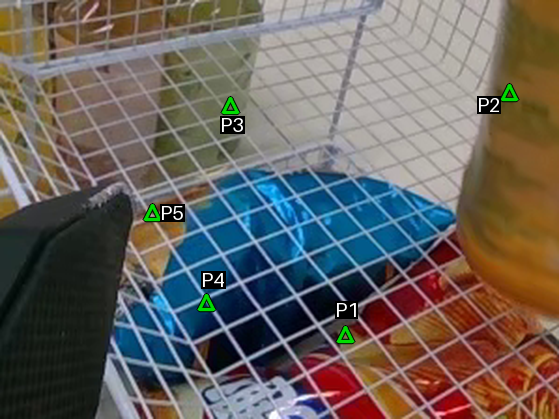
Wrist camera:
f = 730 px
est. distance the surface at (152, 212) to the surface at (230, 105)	13.2 cm
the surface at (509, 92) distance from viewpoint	17.3 cm
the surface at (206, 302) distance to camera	30.0 cm
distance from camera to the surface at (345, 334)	32.9 cm
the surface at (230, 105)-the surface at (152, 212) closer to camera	The surface at (152, 212)
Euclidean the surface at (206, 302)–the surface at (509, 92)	16.6 cm
